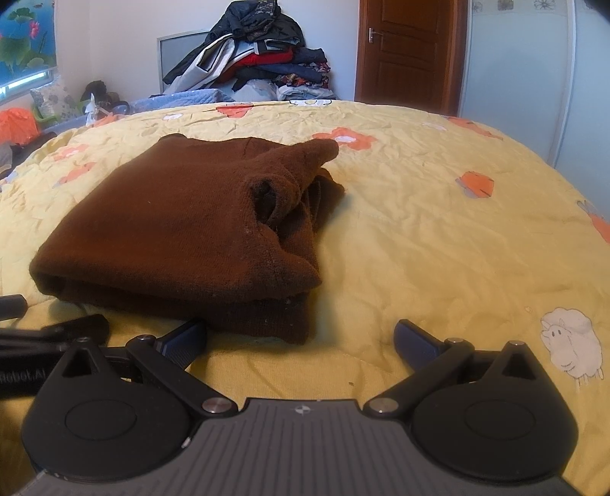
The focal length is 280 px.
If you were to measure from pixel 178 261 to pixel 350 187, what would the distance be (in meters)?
0.185

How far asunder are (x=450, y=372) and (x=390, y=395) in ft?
0.070

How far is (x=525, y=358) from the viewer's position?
65 mm

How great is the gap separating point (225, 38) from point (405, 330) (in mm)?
2046

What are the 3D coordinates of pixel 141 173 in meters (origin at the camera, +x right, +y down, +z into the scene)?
(-0.142, -0.074, 0.217)

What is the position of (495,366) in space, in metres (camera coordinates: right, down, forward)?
(0.056, 0.032, 0.064)

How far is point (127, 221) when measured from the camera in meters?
0.163

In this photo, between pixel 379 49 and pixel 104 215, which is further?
pixel 379 49

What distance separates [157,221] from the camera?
0.165 metres

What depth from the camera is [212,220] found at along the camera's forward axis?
16.3 centimetres

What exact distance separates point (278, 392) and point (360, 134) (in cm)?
40.7

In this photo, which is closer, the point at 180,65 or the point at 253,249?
the point at 253,249

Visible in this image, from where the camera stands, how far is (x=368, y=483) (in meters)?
0.035

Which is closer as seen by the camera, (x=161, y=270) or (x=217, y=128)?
(x=161, y=270)

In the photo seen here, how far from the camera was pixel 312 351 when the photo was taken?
0.136 metres

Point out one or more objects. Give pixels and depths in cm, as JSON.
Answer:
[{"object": "brown garment", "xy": [178, 225], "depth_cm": 16.3}, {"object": "yellow floral bedspread", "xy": [438, 244], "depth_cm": 20.3}]

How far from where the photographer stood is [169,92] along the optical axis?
1.768 metres

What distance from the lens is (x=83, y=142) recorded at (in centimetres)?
48.5
